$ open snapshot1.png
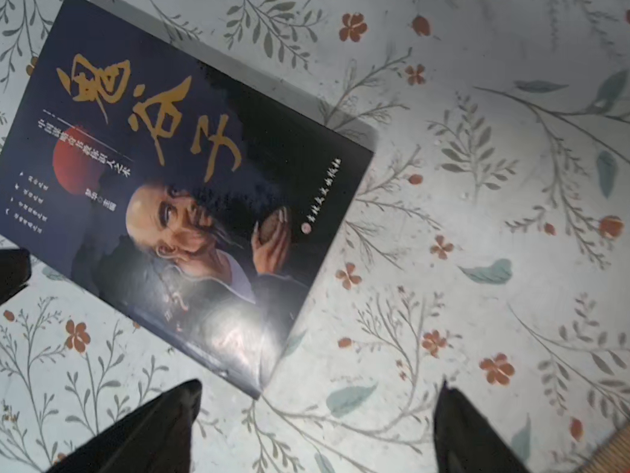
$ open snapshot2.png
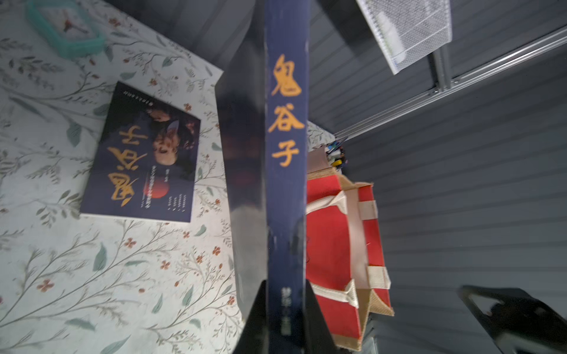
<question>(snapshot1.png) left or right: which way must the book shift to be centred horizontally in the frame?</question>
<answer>right</answer>
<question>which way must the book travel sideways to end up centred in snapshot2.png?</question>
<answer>right</answer>
